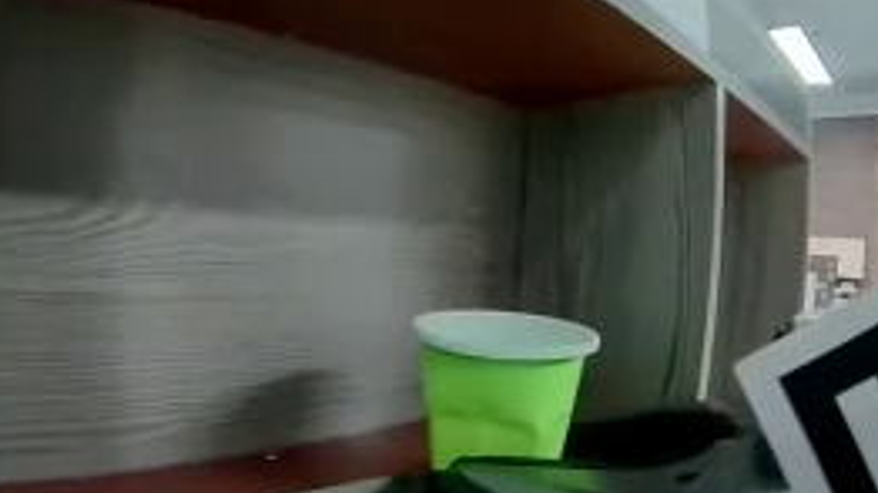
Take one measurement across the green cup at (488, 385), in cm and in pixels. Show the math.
Physical size ~ 5.8 cm
Edge pixels: (424, 390), (581, 380)
Size in the image = sqrt((581 - 424)**2 + (390 - 380)**2) = 157 px
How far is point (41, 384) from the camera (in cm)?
16.5
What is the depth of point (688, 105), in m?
0.25
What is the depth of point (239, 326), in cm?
22.0
